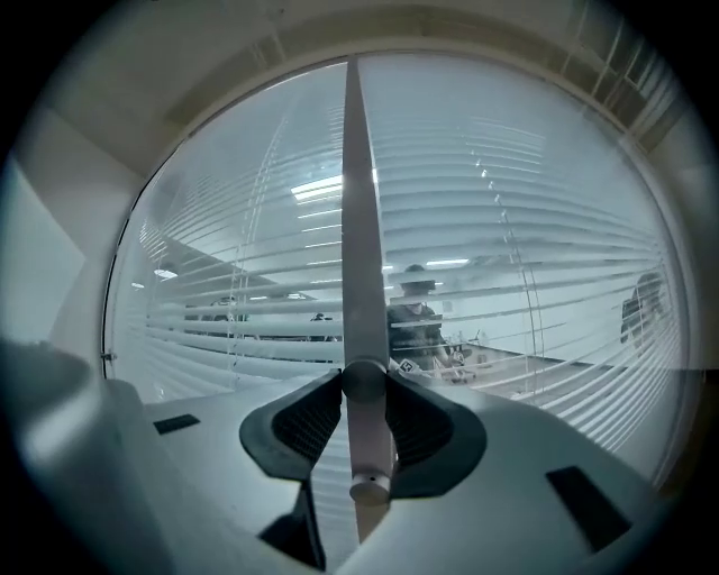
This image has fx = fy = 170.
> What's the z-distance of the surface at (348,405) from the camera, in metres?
0.105 m
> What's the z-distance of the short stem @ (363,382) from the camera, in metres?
0.106 m
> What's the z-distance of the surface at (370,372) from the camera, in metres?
0.107 m
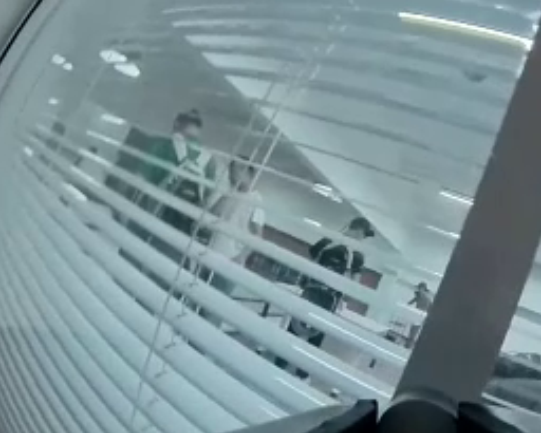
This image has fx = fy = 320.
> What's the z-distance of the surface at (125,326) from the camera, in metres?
0.237 m
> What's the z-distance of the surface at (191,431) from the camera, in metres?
0.182 m
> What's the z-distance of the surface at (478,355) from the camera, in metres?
0.096 m
